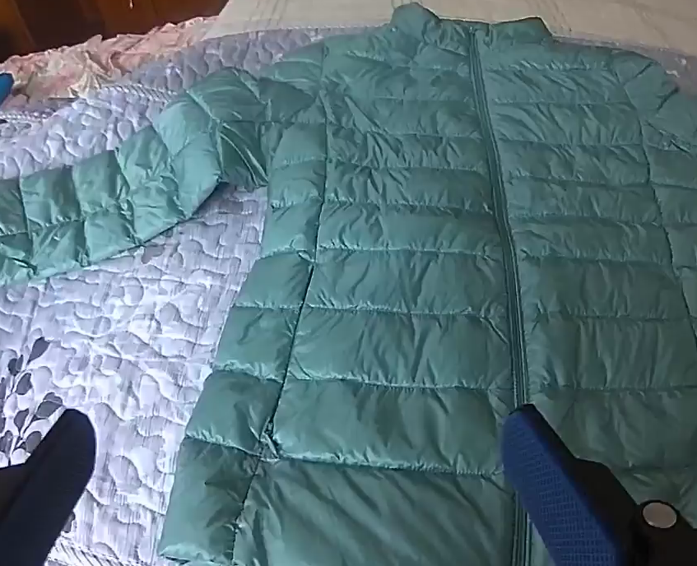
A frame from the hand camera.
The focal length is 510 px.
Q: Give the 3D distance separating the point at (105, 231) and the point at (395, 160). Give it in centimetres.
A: Best guess: 26.9 cm.
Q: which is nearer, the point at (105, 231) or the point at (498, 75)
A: The point at (105, 231) is nearer.
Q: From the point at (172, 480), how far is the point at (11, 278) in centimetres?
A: Around 25.3 cm, point to point.
